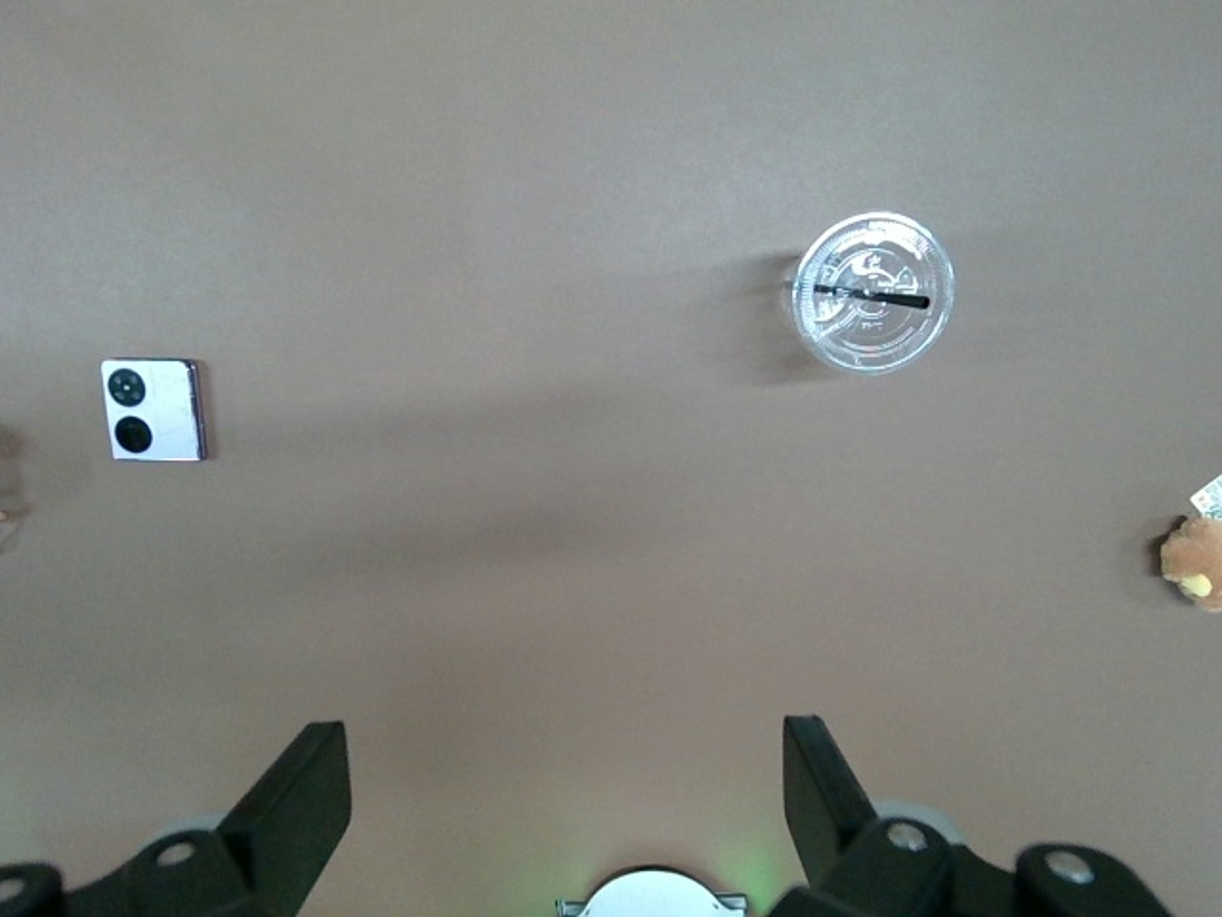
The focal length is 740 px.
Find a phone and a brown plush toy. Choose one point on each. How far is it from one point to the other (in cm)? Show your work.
Phone: at (153, 411), depth ≈ 61.2 cm
Brown plush toy: at (1196, 558), depth ≈ 58.9 cm
Offset across the image ≈ 86.1 cm
Depth offset = 61.2 - 58.9 = 2.3 cm
Distance = √(offset across the image² + depth offset²) = √(86.1² + 2.3²) = 86.1 cm
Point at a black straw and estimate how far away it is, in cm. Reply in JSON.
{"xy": [877, 297], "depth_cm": 44.4}
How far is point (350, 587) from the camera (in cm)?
65.7
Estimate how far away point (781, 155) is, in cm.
56.0
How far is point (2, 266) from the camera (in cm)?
60.5
